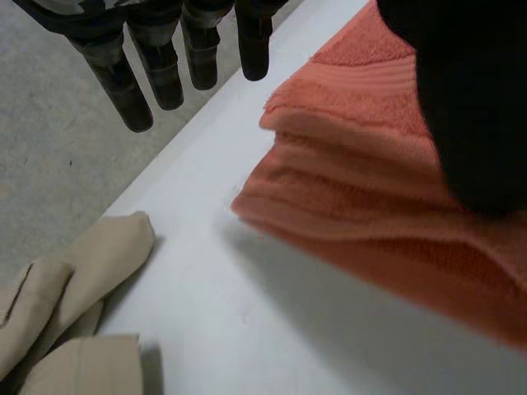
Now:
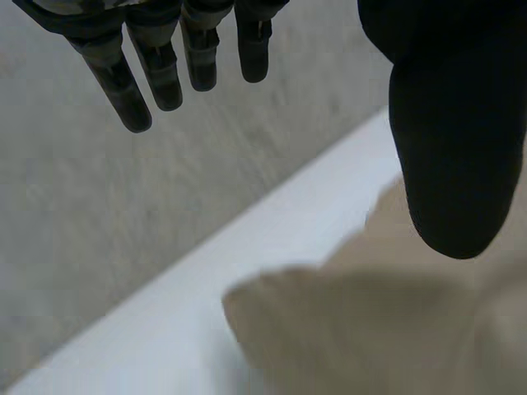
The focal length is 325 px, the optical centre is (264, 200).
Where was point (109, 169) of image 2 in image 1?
[14, 127]
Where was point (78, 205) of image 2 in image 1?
out of view
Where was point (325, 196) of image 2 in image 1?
[220, 115]
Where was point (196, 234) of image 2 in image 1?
[124, 174]
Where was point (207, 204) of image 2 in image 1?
[126, 143]
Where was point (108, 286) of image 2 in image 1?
[53, 235]
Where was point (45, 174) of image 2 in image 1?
out of view
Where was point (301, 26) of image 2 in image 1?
out of view
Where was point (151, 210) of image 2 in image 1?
[72, 159]
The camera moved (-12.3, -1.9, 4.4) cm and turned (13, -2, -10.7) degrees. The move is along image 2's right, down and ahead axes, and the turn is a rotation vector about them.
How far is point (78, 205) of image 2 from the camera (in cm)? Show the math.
In image 1: out of view, so can't triangulate
Depth ≈ 50.1 cm
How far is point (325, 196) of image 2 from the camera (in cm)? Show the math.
In image 1: (220, 115)
Lens distortion: small
Corrected for the turn = (220, 115) rotated by (-13, 2, 10.7) degrees = (242, 185)
Shift in x = 242 - 325 = -83 px
Pixels from centre = 242 - 264 = -22 px
Depth = (focal length · move right - pixels from centre · move ahead) / shift = (325 · (-12.3) - (-22) · 4.4) / (-83) = (-3997.5 - (-96.8)) / (-83) = -3900.7 / (-83) = 47.0 cm
